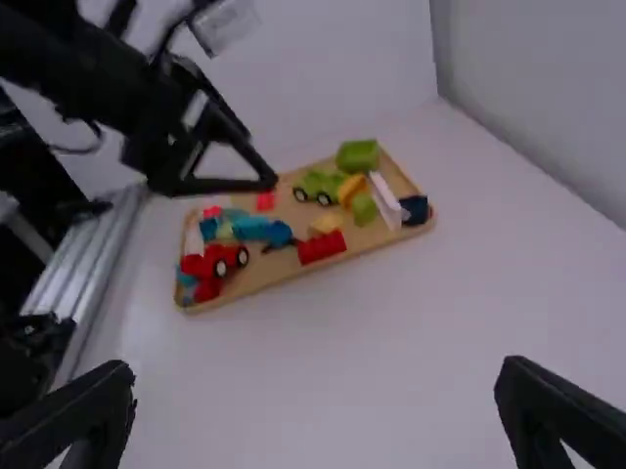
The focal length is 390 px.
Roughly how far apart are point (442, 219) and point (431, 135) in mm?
246

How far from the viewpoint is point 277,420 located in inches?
14.53

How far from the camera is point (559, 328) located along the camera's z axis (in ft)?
1.185

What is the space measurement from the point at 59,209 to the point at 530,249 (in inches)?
32.06

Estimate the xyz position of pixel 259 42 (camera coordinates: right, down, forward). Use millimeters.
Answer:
(-101, -362, 702)

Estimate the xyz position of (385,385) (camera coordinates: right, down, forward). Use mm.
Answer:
(69, 140, 367)

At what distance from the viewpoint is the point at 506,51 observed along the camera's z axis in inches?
22.65

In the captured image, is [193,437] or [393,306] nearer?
[193,437]

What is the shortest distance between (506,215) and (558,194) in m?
0.077

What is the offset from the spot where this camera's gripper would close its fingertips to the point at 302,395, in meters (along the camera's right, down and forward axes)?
(-0.012, 0.121, 0.288)

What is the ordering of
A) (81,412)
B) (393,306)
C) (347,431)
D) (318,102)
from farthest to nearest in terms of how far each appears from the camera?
(318,102) > (393,306) > (347,431) > (81,412)

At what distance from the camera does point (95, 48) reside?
0.230m

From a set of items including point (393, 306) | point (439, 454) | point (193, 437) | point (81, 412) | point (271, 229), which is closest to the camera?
point (81, 412)

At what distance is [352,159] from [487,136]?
24.0 centimetres

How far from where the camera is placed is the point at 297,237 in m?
0.574

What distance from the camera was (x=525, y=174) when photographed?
548 millimetres

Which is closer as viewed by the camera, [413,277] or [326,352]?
[326,352]

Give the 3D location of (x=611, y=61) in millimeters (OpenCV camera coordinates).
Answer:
(318, -191, 407)

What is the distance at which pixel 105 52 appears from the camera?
233mm

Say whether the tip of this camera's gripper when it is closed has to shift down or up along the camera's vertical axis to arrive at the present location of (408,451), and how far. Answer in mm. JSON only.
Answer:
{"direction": "down", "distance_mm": 143}

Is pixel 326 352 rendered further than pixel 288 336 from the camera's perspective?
No

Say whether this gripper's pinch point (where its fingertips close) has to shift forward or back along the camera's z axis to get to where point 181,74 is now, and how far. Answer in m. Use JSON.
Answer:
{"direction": "forward", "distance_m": 0.171}

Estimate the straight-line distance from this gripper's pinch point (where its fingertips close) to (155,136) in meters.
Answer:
0.203

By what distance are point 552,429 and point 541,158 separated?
0.603 meters

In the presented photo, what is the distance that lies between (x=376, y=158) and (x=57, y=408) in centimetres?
60.0

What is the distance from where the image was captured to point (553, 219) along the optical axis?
0.468m

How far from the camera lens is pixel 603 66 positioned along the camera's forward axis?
1.373 feet
